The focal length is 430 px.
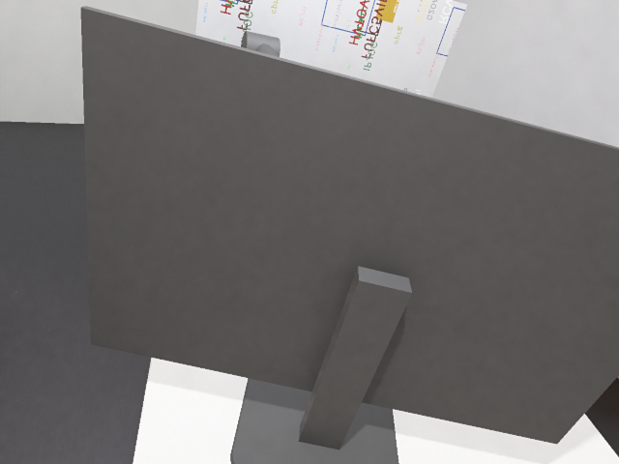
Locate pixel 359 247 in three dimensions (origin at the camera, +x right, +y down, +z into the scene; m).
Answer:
(0.050, 0.016, 0.438)

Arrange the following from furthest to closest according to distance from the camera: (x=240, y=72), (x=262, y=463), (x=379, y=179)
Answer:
1. (x=262, y=463)
2. (x=379, y=179)
3. (x=240, y=72)

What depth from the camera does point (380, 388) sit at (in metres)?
0.54

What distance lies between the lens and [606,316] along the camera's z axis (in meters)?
0.46

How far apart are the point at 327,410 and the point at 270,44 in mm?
715

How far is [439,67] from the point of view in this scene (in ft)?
4.38

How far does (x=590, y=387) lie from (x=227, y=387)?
46.5 cm

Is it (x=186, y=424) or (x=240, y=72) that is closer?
(x=240, y=72)

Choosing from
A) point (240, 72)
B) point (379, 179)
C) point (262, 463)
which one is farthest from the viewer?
point (262, 463)

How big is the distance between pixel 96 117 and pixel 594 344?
56.6 cm

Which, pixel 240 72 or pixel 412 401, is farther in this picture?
pixel 412 401

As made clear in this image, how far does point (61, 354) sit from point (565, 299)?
167.9 centimetres

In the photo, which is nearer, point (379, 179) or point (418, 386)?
point (379, 179)

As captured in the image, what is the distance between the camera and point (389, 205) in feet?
1.35

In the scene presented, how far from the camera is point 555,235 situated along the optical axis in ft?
1.37

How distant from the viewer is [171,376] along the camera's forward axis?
61.1 cm

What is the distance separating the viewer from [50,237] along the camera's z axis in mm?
2121

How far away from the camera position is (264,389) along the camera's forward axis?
0.62 m

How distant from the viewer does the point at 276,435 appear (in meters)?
0.56

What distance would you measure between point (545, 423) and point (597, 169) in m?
0.35

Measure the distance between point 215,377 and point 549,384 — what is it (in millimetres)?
439

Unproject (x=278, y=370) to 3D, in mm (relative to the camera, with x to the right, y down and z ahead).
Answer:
(-39, 172, 536)

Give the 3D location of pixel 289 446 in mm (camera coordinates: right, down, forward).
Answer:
(-25, 274, 554)
